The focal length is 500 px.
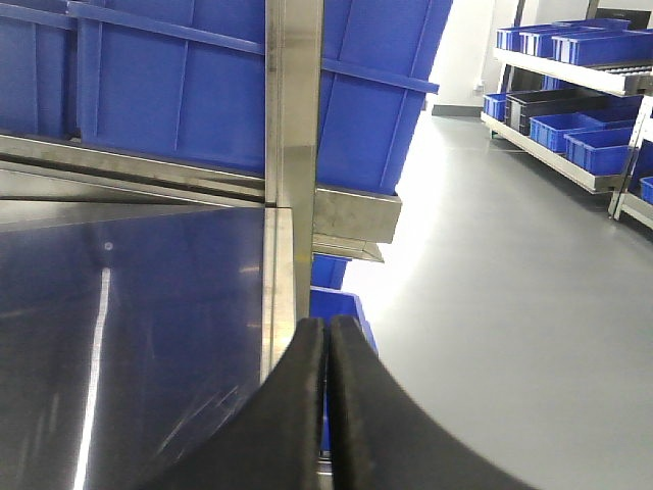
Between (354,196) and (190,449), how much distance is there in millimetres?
473

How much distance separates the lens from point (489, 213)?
2.913 metres

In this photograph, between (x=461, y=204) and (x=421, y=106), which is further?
(x=461, y=204)

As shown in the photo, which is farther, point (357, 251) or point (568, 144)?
point (568, 144)

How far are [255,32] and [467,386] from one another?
50.86 inches

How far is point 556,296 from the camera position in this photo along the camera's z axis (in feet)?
6.866

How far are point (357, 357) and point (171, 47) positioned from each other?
0.633 meters

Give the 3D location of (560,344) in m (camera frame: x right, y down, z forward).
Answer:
(0.829, 0.408, 1.788)

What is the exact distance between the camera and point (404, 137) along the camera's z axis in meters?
0.728

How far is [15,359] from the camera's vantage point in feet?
1.166

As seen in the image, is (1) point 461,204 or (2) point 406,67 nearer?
(2) point 406,67

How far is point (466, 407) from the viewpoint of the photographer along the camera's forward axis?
147.7cm

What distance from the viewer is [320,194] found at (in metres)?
0.711

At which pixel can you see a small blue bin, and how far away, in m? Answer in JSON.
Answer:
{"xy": [336, 306], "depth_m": 1.227}

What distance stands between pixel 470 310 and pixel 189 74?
1.592 m

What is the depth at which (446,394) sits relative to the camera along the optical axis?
1528 mm

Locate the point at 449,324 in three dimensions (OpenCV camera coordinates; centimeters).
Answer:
(46.1, 35.3, 187.1)

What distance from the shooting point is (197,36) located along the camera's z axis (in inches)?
24.61
